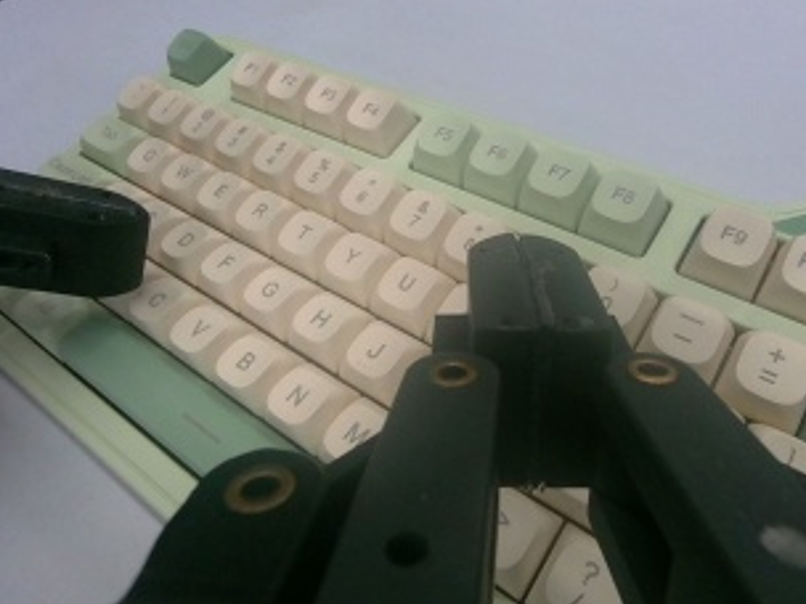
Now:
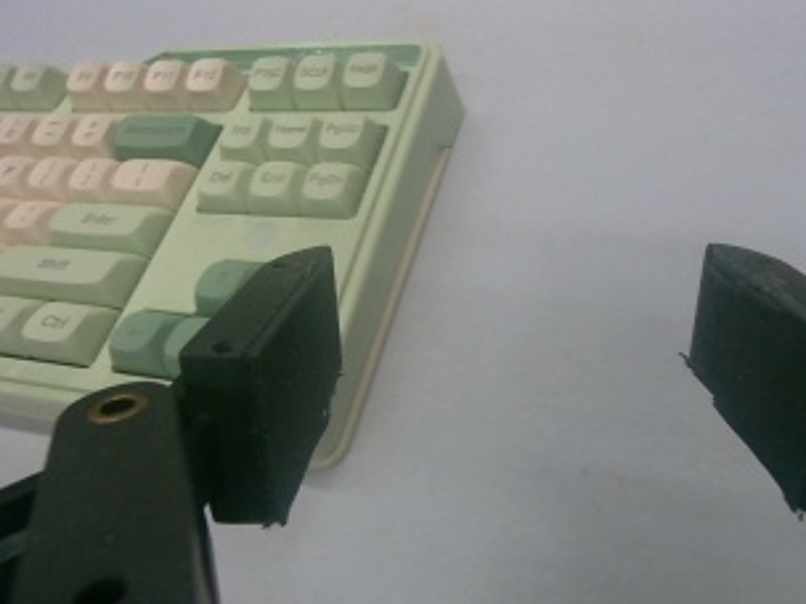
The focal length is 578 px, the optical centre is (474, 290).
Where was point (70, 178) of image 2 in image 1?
hidden
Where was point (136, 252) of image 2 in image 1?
out of view
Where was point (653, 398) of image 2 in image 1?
out of view
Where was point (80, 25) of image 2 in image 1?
[542, 36]
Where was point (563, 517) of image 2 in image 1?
out of view
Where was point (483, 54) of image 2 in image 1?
out of view
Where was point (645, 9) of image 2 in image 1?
out of view
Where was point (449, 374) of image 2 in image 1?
out of view
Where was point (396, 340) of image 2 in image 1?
out of view
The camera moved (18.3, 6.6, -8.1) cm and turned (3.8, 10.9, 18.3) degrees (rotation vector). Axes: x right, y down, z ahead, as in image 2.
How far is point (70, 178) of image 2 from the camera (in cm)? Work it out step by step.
Match in image 1: hidden, so can't triangulate
Depth by eye ≈ 20.0 cm
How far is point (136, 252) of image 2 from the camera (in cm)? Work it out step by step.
Match in image 1: out of view, so can't triangulate
Depth by eye ≈ 18.1 cm
